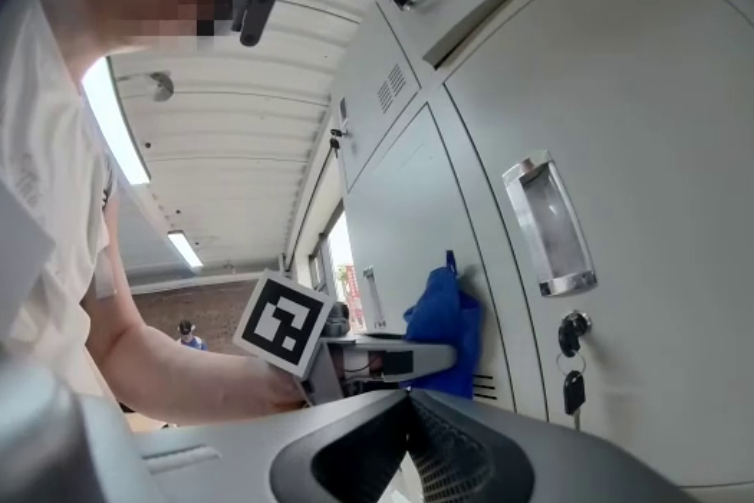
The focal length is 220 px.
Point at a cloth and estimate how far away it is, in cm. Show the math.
Pixel: (441, 322)
Endpoints: (407, 324), (480, 324)
Span in pixels = 480 - 407 = 73 px
Physical span ≈ 6.9 cm
Distance = focal length × physical span / span in pixels = 220 × 6.9 / 73 = 20.8 cm
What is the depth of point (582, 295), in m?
0.125
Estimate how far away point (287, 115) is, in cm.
142.7
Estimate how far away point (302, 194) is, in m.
2.386
